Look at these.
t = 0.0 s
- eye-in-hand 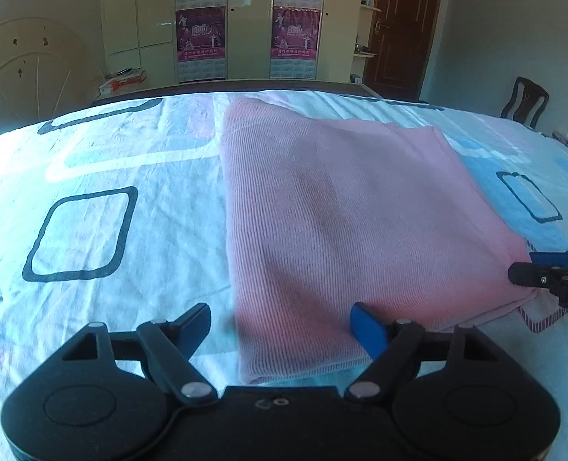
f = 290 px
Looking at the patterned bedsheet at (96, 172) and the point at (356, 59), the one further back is the point at (356, 59).
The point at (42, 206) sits two hundred nineteen millimetres from the camera.
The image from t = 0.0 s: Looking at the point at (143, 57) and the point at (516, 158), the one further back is the point at (143, 57).
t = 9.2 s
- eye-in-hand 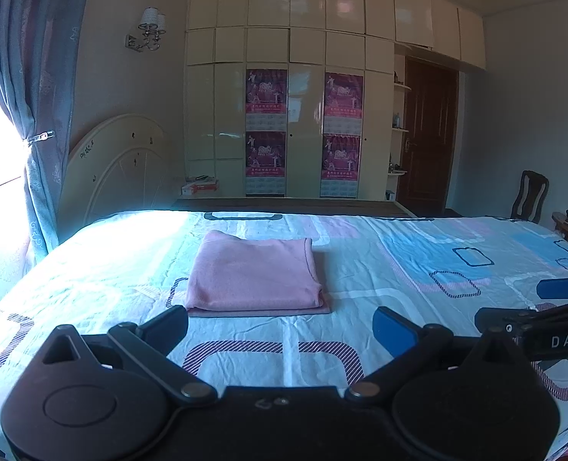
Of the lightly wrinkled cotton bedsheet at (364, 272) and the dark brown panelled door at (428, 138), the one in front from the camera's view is the lightly wrinkled cotton bedsheet.
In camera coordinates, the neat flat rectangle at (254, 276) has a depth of five hundred thirty-three millimetres.
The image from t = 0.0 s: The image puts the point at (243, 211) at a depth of one hundred sixty-nine millimetres.
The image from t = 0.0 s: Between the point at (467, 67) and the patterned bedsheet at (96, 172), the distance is three thousand three hundred eighteen millimetres.
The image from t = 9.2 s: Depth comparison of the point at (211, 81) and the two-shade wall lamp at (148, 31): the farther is the point at (211, 81).
